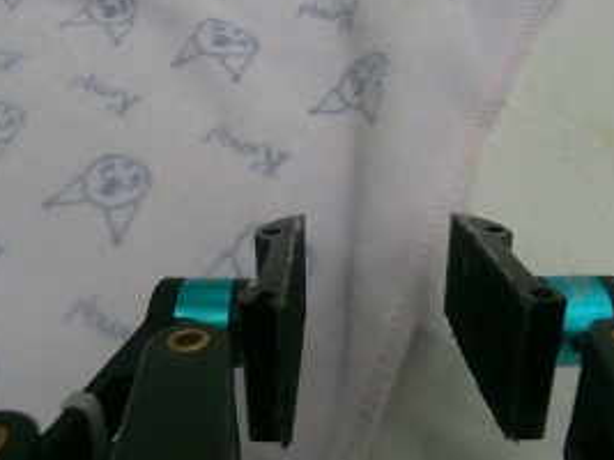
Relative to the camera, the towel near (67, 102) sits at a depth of 174 millimeters.
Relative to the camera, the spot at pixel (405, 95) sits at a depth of 148 millimeters.
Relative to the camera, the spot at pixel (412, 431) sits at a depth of 89 millimeters.
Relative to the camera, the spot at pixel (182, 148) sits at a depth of 155 millimeters.
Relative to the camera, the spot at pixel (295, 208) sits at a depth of 129 millimeters.
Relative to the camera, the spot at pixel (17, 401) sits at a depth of 106 millimeters.
